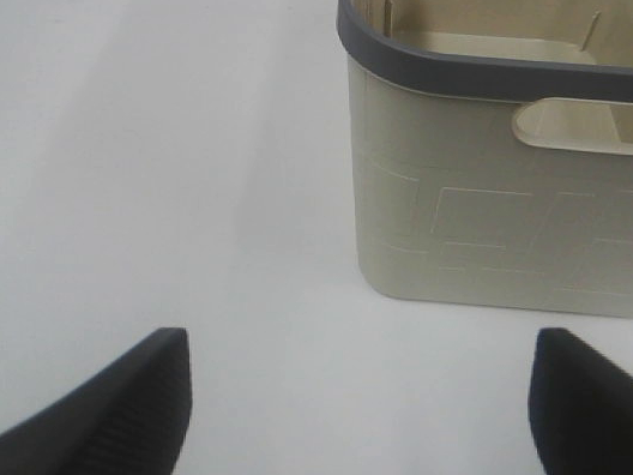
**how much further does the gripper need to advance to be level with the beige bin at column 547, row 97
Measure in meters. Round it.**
0.14

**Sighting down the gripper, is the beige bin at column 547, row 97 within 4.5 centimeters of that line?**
No.

